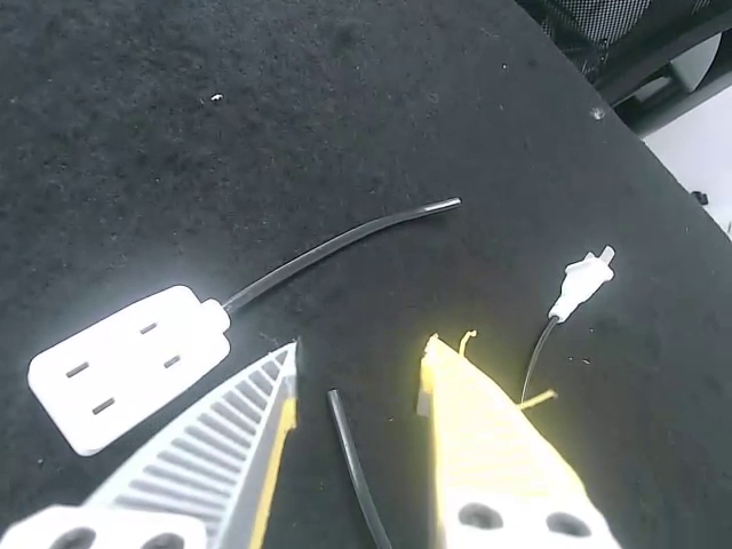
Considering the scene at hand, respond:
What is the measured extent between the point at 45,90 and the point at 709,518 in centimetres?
36.0

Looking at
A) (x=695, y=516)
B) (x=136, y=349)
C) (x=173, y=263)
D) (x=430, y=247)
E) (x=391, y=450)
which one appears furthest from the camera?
(x=695, y=516)

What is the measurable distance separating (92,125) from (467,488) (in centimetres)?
15.7

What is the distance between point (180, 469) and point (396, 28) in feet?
0.767

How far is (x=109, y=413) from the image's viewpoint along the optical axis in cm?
13.5

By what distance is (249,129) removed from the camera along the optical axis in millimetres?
199

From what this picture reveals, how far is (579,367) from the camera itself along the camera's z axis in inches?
10.53

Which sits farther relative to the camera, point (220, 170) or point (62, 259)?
point (220, 170)

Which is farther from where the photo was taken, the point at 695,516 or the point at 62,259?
the point at 695,516

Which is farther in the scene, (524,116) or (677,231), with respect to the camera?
(677,231)

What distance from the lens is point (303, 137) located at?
0.211 meters

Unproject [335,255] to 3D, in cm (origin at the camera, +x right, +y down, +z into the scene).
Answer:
(-0.7, -0.5, 20.4)

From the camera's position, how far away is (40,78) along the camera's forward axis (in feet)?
0.543

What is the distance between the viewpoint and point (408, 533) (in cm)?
19.3

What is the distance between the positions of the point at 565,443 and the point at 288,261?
0.159m

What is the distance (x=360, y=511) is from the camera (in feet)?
0.617

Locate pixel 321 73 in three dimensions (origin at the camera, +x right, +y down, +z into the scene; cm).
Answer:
(-1.3, -8.3, 22.5)

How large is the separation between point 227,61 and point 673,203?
31.5 centimetres

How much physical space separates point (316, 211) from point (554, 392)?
0.147 meters

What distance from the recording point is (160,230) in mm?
171

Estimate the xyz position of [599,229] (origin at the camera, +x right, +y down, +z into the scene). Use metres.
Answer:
(0.146, -0.022, 0.310)

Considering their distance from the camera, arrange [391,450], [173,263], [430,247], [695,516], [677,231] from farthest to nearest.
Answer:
[677,231] > [695,516] > [430,247] > [391,450] > [173,263]

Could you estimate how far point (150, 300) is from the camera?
149 millimetres
